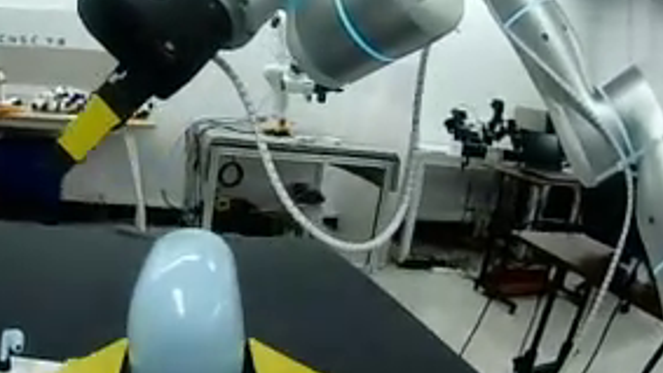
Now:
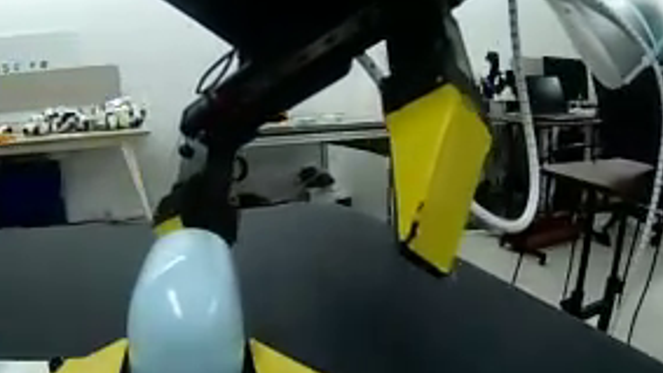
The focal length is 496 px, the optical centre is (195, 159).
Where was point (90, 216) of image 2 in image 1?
[84, 198]
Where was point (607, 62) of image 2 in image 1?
[583, 159]
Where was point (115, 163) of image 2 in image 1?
[117, 150]
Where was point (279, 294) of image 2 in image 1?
[260, 328]
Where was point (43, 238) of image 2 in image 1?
[57, 238]
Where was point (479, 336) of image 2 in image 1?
out of view
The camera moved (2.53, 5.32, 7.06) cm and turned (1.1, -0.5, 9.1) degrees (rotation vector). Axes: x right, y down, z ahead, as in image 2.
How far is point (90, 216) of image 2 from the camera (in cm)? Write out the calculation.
In image 1: (84, 198)
Lens distortion: small
With the camera's turn undone = (84, 198) rotated by (-1.1, 0.5, -9.1) degrees = (97, 224)
Shift in y = 224 - 216 = 8 px, too small to triangulate
Depth by eye ≈ 305.5 cm
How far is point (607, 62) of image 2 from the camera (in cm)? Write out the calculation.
In image 1: (583, 159)
Lens distortion: too large to triangulate
Depth by eye ≈ 43.1 cm
